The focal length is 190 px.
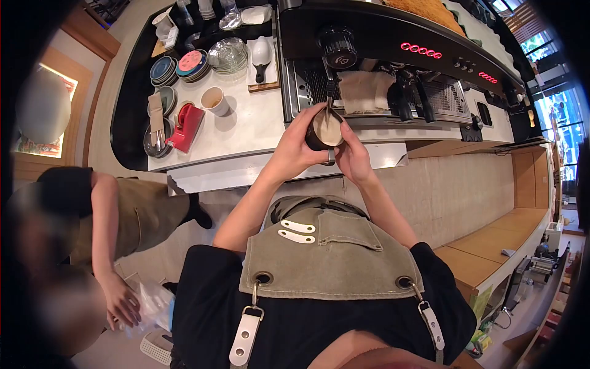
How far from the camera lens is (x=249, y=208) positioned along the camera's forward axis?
35.0 centimetres

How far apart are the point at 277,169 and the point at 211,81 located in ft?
1.744

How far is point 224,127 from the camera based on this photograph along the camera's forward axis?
575 millimetres

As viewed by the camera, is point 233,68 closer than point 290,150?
No

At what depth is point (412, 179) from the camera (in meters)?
1.542

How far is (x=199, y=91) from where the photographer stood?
22.76 inches

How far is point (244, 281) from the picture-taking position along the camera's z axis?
0.680 ft

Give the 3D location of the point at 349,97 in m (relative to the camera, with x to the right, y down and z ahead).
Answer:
(0.124, -0.234, 0.452)

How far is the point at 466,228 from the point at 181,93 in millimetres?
2806

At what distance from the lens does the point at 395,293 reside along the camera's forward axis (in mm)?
190

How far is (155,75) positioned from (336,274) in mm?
884

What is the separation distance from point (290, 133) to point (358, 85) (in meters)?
0.289

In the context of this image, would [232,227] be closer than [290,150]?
No

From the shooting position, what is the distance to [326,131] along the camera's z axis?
1.177 feet

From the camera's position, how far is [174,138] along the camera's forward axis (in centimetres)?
49.5

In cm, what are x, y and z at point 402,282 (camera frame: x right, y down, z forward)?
(13.6, 13.1, 20.6)

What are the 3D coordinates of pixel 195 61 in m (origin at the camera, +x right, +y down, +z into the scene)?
(-0.410, -0.477, 0.519)

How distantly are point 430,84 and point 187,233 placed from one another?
1.865 metres

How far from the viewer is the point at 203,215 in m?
1.464

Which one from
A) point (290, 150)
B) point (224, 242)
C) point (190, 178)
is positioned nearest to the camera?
point (290, 150)

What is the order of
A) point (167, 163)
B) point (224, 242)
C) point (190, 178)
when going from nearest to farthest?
point (224, 242) < point (167, 163) < point (190, 178)

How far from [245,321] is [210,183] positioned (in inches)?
23.01

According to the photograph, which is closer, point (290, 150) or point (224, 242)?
point (290, 150)
